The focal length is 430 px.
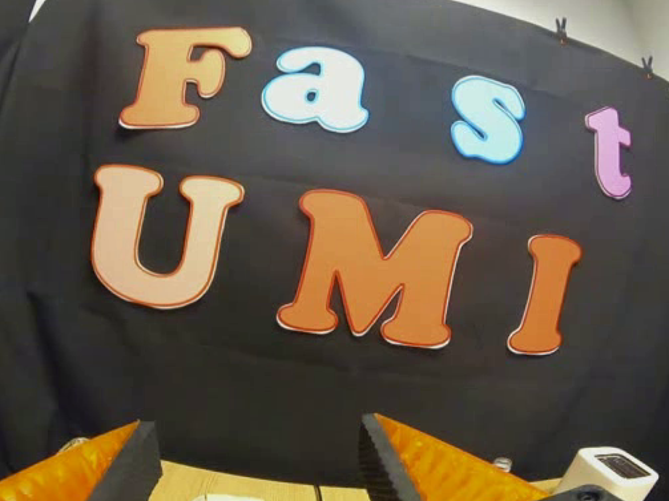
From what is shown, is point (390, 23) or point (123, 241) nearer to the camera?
point (123, 241)

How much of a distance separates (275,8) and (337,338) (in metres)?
0.863

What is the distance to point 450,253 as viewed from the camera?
83.3 centimetres

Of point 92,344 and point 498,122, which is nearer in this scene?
point 92,344

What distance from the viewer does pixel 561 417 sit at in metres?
0.811

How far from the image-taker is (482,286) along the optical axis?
836 millimetres

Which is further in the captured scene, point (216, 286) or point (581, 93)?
point (581, 93)

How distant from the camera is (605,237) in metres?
0.869

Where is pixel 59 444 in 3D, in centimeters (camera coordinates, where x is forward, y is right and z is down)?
(76.5, -62.7, 55.2)

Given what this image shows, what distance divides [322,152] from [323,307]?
1.125 ft

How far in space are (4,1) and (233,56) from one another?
0.583m

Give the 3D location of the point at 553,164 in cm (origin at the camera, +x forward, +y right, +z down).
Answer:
(88.1, 52.1, -21.5)

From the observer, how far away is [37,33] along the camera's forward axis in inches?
27.99

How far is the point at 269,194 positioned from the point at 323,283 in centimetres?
21.9

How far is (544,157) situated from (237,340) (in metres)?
0.807

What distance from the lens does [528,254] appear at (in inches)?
33.46

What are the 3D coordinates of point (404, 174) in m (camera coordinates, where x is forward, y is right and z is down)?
(0.833, 0.145, -0.169)

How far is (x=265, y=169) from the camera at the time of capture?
0.803 m

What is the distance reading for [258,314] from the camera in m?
0.787

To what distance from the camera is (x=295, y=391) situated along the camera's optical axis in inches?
31.37

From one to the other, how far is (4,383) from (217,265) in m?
0.566
